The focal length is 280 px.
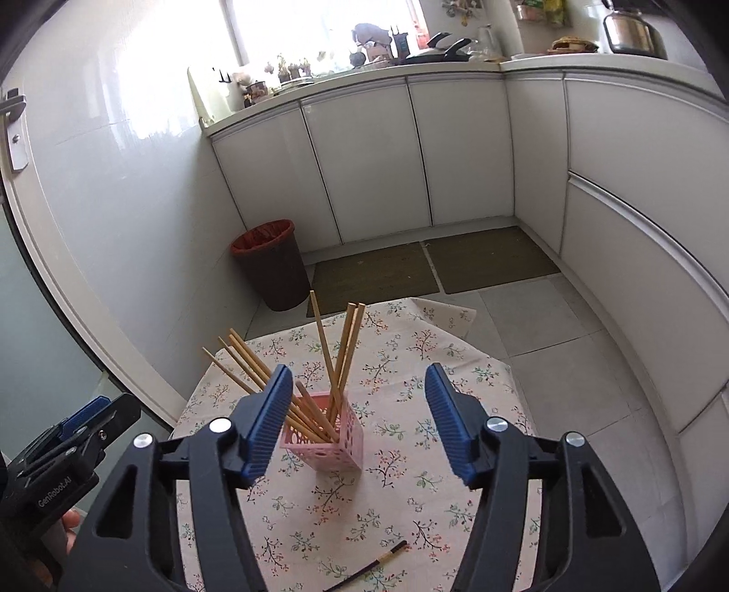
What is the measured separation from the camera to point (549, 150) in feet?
2.214

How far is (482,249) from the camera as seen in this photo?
1.097 m

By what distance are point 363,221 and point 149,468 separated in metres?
1.179

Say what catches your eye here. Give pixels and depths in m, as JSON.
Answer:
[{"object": "chopsticks", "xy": [340, 360], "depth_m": 0.312}]

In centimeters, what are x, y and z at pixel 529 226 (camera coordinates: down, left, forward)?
(-31.7, -72.0, 100.5)

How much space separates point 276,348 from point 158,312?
376 mm

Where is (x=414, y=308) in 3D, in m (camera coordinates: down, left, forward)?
(0.013, -0.107, 0.536)

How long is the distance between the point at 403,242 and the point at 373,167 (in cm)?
38.5

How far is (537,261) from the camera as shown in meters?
0.956

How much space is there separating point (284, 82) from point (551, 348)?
1753 mm

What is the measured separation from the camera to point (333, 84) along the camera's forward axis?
78.0cm

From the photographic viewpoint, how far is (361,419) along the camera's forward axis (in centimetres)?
39.4

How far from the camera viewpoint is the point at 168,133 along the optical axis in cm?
64.4

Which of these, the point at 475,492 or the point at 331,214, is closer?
the point at 475,492

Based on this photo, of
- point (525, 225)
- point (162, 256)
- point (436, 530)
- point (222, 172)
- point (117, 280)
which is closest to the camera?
point (436, 530)

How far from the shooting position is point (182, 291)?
0.716 m

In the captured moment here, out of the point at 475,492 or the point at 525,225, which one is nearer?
the point at 475,492

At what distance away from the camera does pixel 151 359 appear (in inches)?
21.62
